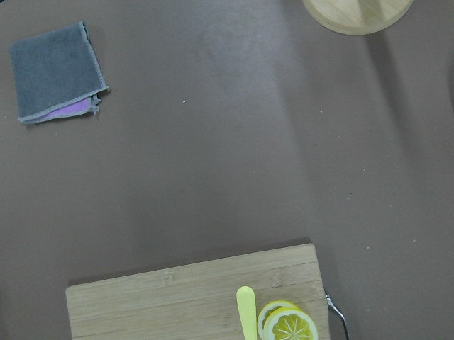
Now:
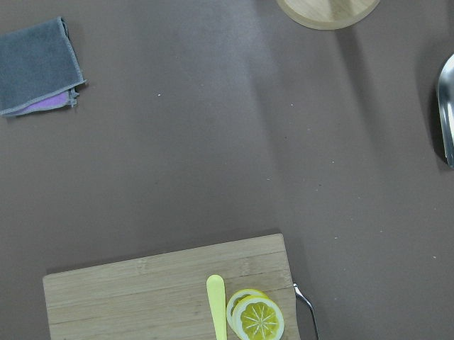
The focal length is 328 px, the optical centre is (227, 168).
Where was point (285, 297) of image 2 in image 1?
[317, 308]
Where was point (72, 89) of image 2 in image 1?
[95, 96]
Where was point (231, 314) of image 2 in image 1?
[263, 327]
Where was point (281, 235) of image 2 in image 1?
[312, 245]
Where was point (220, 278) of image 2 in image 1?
[251, 289]
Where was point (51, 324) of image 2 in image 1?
[74, 337]
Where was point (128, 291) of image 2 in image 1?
[154, 303]
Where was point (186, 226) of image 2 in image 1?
[213, 235]
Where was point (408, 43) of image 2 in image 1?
[440, 49]
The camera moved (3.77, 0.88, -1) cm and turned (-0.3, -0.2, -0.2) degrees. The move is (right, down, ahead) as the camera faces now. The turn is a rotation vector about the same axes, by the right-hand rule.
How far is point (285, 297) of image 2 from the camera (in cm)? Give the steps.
In image 1: (317, 308)
Lens distortion: small
Without the rotation = (317, 308) rotated by (0.3, 0.2, 0.2) degrees = (318, 306)
Parallax in x = 318 - 285 = 33 px
Pixels from centre = 318 - 227 = 91 px
Depth = (focal length * move right - pixels from centre * move ahead) / parallax = (328 * 3.77 - 91 * (-1)) / 33 = (1236.56 - (-91)) / 33 = 1327.56 / 33 = 40.2 cm
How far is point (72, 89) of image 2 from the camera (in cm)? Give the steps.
In image 1: (95, 96)
Lens distortion: small
Without the rotation = (95, 96) rotated by (0.3, 0.2, 0.2) degrees = (96, 94)
Parallax in x = 96 - 72 = 24 px
Pixels from centre = 96 - 227 = -131 px
Depth = (focal length * move right - pixels from centre * move ahead) / parallax = (328 * 3.77 - (-131) * (-1)) / 24 = (1236.56 - 131) / 24 = 1105.56 / 24 = 46.1 cm
